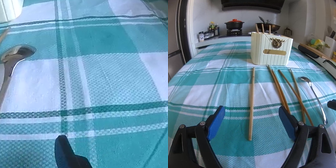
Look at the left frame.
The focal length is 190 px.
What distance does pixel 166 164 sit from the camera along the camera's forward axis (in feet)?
0.438

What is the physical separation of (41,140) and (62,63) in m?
0.097

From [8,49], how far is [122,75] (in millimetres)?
143

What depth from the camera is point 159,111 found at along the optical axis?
0.556 feet

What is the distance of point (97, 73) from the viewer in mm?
203

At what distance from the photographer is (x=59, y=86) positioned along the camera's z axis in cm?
18.8

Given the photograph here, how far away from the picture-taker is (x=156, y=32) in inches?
10.53

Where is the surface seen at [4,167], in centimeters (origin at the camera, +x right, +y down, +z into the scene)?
(-5.6, 6.4, 12.5)

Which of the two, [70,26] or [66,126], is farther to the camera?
[70,26]

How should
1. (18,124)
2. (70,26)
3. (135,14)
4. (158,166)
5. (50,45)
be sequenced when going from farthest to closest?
(135,14) → (70,26) → (50,45) → (18,124) → (158,166)

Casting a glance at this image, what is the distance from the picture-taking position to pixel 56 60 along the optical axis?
216 millimetres

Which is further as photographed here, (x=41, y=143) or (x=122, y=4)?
(x=122, y=4)

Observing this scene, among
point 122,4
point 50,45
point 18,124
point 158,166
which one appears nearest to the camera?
point 158,166

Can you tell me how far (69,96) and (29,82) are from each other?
0.045 m

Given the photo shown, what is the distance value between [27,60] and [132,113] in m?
0.132

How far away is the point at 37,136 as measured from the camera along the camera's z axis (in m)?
0.147

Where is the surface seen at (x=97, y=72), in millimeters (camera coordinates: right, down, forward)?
(15, -12, 203)

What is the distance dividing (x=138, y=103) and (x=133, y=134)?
0.109 ft

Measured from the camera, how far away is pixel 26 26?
0.904ft

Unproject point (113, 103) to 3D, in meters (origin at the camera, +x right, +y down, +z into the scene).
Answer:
(0.028, 0.017, 0.174)

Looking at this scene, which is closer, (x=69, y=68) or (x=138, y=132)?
(x=138, y=132)

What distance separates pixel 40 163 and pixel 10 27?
22.0 centimetres

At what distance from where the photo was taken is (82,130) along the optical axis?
0.155 m
